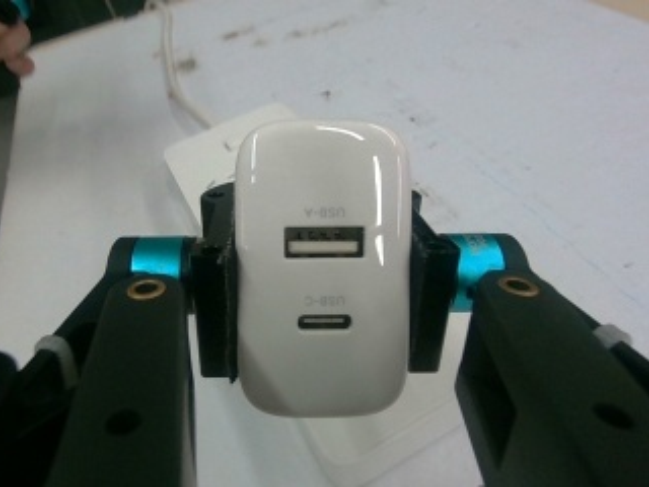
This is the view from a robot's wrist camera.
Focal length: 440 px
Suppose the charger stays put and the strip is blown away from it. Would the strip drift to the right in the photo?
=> no
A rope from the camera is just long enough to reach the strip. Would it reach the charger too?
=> yes
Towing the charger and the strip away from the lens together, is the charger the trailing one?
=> yes
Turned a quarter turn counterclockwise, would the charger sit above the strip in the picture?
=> yes
